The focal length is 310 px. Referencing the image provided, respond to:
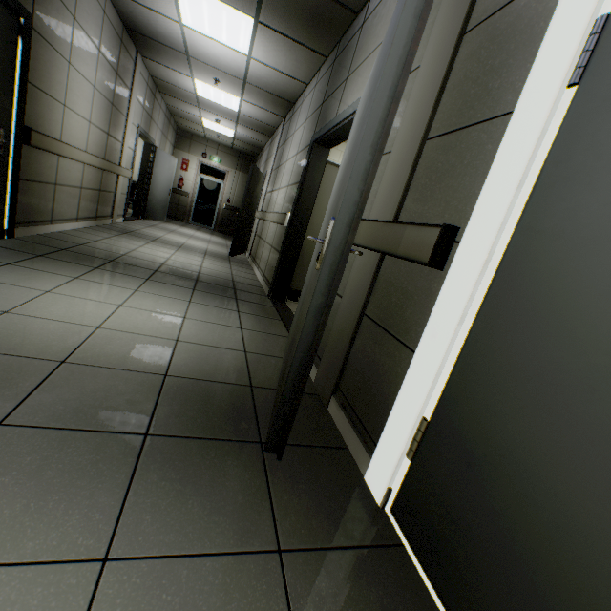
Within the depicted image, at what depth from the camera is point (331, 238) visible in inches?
45.4

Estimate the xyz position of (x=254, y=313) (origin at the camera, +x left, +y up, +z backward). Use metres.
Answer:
(0.57, -0.09, -3.40)

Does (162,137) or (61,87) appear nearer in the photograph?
(61,87)

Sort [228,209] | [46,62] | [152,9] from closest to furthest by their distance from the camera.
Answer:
[46,62], [152,9], [228,209]

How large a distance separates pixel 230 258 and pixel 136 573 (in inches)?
252

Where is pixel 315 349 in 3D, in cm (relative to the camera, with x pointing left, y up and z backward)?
(-4, -18, -122)

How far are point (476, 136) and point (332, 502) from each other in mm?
1612

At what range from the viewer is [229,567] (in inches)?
35.7

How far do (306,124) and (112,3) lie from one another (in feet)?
10.9

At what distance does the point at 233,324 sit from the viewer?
2.88 meters

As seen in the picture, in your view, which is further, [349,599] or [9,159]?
[9,159]

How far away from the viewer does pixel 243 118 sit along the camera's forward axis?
784cm

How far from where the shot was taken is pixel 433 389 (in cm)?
118

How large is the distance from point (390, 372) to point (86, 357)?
64.3 inches

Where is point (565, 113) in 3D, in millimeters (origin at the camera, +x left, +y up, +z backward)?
(-785, 581, -922)

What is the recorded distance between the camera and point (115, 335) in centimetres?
202

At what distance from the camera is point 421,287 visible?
138cm

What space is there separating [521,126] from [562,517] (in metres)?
1.17

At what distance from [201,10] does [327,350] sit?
476 centimetres

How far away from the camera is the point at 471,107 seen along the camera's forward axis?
133 centimetres

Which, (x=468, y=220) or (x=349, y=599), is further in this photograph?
(x=468, y=220)

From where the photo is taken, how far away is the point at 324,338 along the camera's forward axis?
226 centimetres

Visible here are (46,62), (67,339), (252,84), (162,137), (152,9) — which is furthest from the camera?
(162,137)
